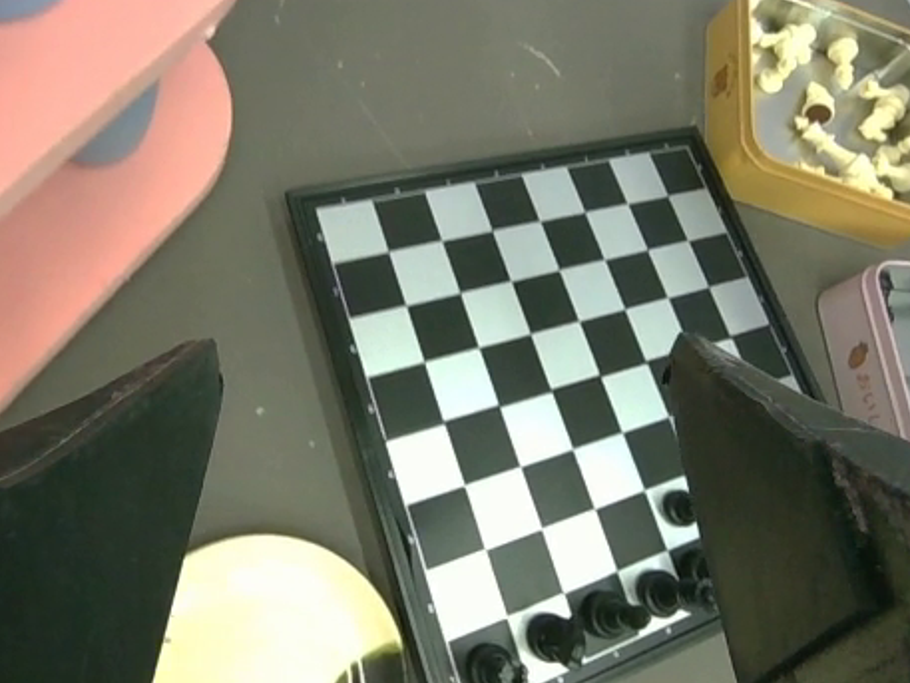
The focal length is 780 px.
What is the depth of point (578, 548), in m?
0.434
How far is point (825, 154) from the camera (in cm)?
62.3
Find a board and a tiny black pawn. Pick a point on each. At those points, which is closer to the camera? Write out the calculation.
Board: pixel (502, 301), depth ≈ 48.0 cm
Tiny black pawn: pixel (610, 616), depth ≈ 41.1 cm
Comparison: 41.1 < 48.0
Answer: tiny black pawn
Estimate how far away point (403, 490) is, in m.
0.420
